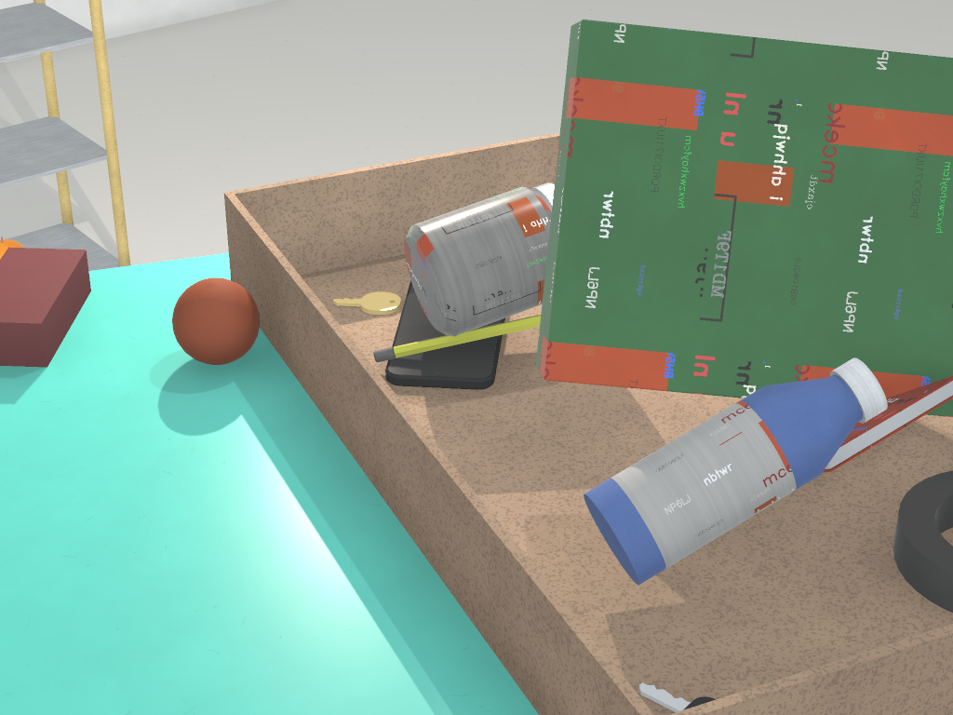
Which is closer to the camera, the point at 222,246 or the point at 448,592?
the point at 448,592

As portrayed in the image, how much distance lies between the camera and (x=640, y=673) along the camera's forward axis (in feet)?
2.847

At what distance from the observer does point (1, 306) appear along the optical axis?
3.757 feet

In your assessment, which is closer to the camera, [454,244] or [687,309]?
[687,309]

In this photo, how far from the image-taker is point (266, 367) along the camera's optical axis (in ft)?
3.742

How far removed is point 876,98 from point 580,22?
164 millimetres

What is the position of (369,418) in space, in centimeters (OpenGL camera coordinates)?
(-6.2, -3.5, -100.0)

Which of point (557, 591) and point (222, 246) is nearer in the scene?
point (557, 591)

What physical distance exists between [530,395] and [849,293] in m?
0.240

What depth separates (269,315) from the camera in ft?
3.796

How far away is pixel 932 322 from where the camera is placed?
3.107 ft

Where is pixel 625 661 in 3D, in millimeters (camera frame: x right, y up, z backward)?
(75, -153, -876)

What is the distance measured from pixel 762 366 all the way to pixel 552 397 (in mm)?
190

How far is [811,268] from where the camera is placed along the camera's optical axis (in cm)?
94.0

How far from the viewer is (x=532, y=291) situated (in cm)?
111.2

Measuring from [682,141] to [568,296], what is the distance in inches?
4.03

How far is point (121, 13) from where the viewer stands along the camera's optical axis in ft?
12.387
